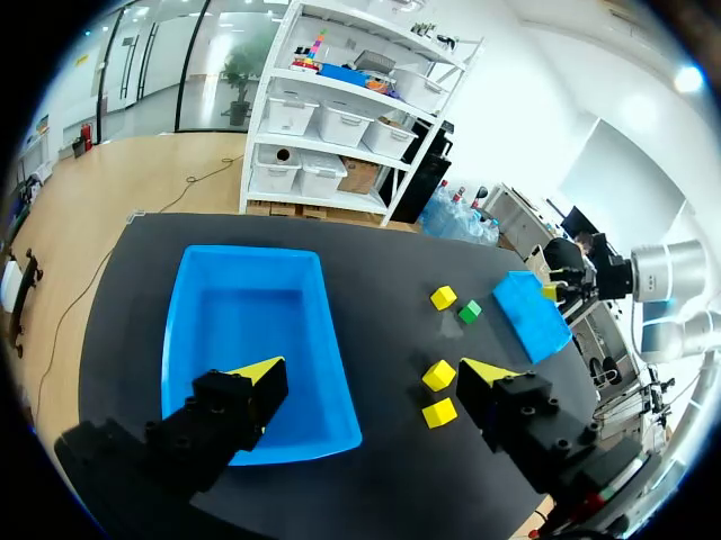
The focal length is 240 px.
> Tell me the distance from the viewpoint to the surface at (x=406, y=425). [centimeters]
I'd estimate 25.5 cm.
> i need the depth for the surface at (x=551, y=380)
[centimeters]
It's about 41.5 cm away.
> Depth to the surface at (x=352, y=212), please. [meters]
1.858 m.
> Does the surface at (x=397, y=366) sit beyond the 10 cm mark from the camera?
yes
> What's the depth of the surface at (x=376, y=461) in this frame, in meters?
Maybe 0.210 m.
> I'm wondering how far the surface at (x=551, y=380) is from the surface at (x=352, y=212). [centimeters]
About 174.0 cm, straight-line.
